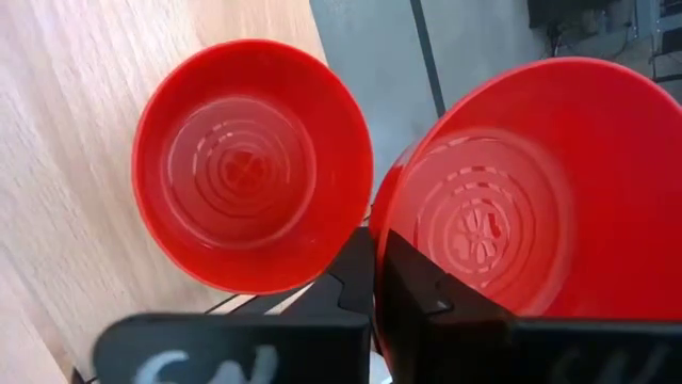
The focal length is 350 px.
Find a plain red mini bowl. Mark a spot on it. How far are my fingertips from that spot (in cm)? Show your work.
Where the fingertips would meet: pixel (375, 251), depth ~ 10.9 cm
Plain red mini bowl: pixel (252, 149), depth ~ 21.3 cm
Ahead = object depth - fingertip depth = 21.3 - 10.9 = 10.4 cm
Right of the fingertips ~ -6.6 cm
Down from the fingertips ~ -4.5 cm
Total distance = sqrt(ahead**2 + right**2 + down**2) = sqrt(10.4**2 + (-6.6)**2 + (-4.5)**2) = 13.1 cm
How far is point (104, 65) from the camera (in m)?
0.180
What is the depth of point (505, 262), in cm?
15.5
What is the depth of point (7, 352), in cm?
26.9
